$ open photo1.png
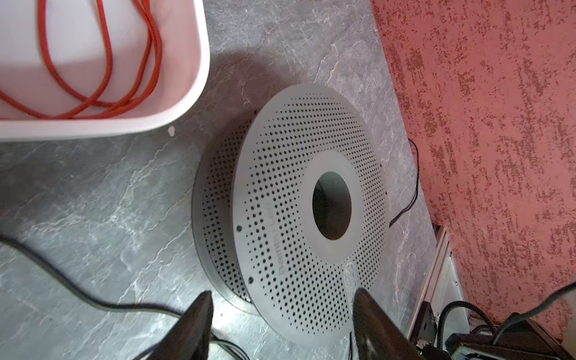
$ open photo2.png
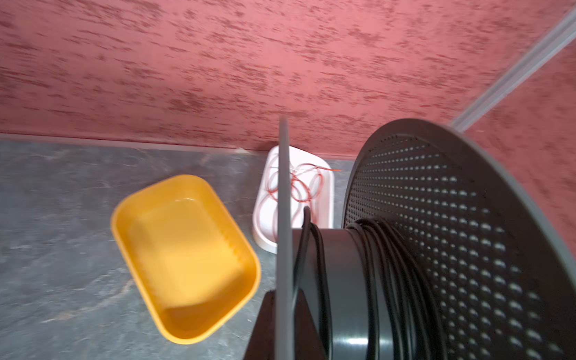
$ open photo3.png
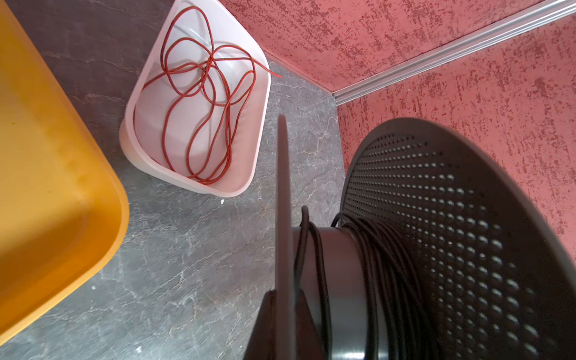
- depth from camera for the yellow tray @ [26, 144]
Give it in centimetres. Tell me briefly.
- Around 19.9 centimetres.
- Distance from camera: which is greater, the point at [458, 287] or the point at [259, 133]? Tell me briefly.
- The point at [259, 133] sits farther back.
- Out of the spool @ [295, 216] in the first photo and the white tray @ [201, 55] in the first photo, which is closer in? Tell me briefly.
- The white tray is the nearer one.
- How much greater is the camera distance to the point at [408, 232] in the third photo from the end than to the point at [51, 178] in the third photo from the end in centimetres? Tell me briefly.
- About 33.0 centimetres further away.
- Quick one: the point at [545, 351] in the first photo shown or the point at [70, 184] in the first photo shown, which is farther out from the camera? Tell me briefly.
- The more distant is the point at [545, 351] in the first photo shown.
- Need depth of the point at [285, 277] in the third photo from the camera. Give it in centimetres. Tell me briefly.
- It's 7.4 centimetres away.
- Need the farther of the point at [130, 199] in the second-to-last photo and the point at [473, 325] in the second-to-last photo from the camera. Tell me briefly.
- The farther one is the point at [130, 199] in the second-to-last photo.
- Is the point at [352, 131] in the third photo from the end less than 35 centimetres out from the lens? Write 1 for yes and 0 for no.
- 1
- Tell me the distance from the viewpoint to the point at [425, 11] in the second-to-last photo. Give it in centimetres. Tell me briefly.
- About 42.1 centimetres.
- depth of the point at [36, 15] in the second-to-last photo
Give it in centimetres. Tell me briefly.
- It's about 31.3 centimetres away.
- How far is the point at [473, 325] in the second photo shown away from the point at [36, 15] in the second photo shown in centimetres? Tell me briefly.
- It's about 54.6 centimetres.
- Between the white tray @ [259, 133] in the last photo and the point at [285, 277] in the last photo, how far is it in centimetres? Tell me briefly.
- Approximately 28.9 centimetres.
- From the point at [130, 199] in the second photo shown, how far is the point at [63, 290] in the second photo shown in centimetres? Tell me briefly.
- Roughly 15.0 centimetres.
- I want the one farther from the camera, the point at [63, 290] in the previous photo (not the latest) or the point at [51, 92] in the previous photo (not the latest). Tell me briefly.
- The point at [51, 92] in the previous photo (not the latest).
